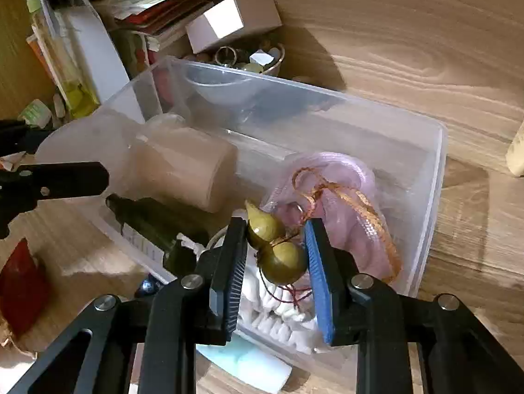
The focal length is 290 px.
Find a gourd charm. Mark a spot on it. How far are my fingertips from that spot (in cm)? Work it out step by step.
Where the fingertips would meet: at (275, 235), depth ≈ 12.9 cm
Gourd charm: at (275, 243), depth ≈ 11.2 cm
Ahead = object depth − fingertip depth = 11.2 − 12.9 = -1.7 cm
Right of the fingertips ≈ 0.0 cm
Down from the fingertips ≈ -0.2 cm
Total distance = √(ahead² + right² + down²) = √((-1.7)² + 0.0² + (-0.2)²) = 1.7 cm
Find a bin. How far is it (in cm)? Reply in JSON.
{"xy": [431, 183], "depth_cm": 13.9}
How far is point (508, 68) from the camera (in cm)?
19.6
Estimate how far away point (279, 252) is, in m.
0.109
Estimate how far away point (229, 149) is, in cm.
20.0
